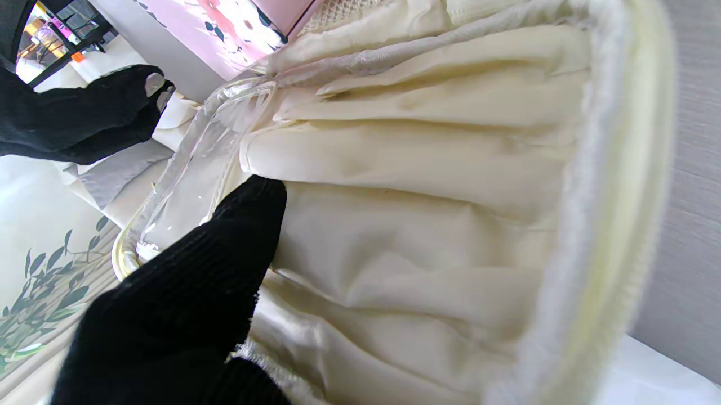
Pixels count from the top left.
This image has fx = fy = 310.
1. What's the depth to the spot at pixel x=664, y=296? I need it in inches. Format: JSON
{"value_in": 9.9}
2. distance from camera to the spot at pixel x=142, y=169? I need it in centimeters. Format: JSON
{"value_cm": 69.1}
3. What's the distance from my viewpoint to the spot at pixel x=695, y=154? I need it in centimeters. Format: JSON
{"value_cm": 15.5}
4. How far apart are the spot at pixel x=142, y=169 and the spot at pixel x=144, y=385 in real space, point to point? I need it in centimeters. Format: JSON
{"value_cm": 78.9}
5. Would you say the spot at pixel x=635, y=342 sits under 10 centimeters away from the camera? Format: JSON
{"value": false}
